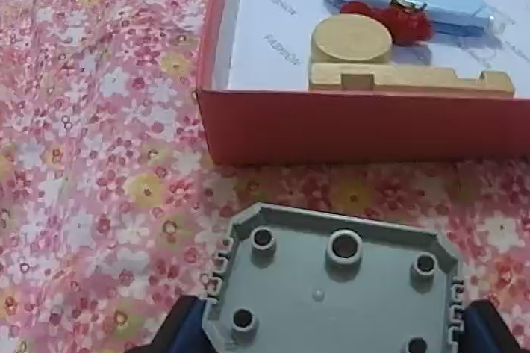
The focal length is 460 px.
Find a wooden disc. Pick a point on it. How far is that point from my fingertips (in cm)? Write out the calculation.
Where the fingertips would meet: pixel (332, 306), depth ≈ 13.1 cm
Wooden disc: pixel (344, 39), depth ≈ 16.7 cm
Forward = object depth - fingertip depth = 16.7 - 13.1 = 3.6 cm
Right of the fingertips ≈ 0.5 cm
Down from the fingertips ≈ -9.1 cm
Distance = sqrt(forward^2 + right^2 + down^2) = sqrt(3.6^2 + 0.5^2 + (-9.1)^2) = 9.8 cm
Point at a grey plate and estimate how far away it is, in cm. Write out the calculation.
Position in the image: (307, 291)
Edges: (211, 275), (460, 316)
Size in pixels = sqrt((460 - 211)^2 + (316 - 275)^2) = 252 px
True size ≈ 6.7 cm
Distance from the camera = focal length * true size / size in pixels = 460 * 6.7 / 252 = 12.2 cm
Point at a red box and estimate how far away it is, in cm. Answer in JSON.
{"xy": [248, 126], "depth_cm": 13.0}
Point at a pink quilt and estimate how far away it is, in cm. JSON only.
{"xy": [37, 180], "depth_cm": 14.2}
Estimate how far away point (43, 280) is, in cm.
12.1
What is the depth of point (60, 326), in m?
0.112
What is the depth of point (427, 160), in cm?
15.0
